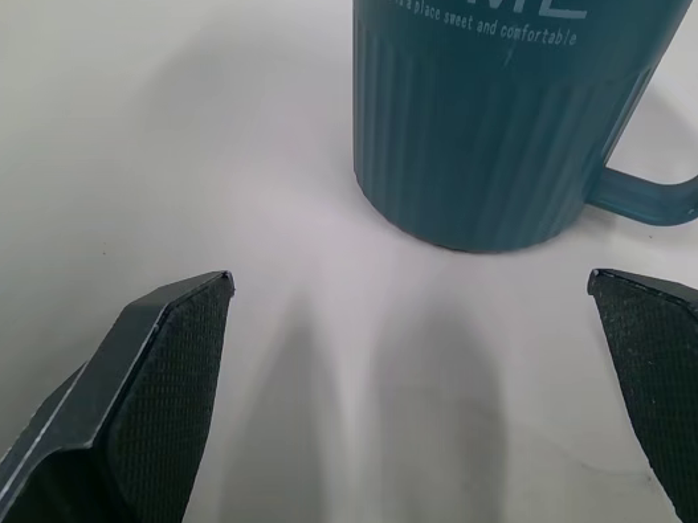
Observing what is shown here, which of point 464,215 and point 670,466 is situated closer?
point 670,466

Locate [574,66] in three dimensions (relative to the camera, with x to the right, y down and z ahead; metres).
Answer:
(0.040, -0.035, 0.092)

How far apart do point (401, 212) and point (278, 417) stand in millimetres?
63

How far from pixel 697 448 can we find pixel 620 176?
0.090m

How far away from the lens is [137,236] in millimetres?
144

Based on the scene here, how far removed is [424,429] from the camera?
0.110 m

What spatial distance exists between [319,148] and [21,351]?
0.326 feet

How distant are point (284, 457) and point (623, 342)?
6.8 centimetres

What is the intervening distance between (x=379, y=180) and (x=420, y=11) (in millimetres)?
55

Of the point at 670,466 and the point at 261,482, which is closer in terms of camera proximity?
the point at 670,466

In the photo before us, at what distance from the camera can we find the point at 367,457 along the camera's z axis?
10.7 centimetres

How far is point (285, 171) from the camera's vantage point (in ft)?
0.527

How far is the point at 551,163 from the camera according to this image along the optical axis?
11.4cm

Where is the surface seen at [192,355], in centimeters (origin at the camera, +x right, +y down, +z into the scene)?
(-2.4, 1.4, 8.0)

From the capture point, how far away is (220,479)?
0.339 feet

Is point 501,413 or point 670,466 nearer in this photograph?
point 670,466

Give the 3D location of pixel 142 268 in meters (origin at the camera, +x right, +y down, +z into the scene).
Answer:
(-0.053, 0.002, 0.136)

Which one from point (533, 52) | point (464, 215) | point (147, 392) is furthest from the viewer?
point (464, 215)

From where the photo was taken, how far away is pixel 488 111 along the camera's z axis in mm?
102

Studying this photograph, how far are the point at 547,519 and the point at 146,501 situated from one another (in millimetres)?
76

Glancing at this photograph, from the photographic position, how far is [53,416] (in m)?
0.059

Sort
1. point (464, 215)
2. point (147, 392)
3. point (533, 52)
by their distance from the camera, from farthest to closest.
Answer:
point (464, 215) > point (533, 52) > point (147, 392)

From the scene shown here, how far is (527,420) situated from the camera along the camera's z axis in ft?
0.367
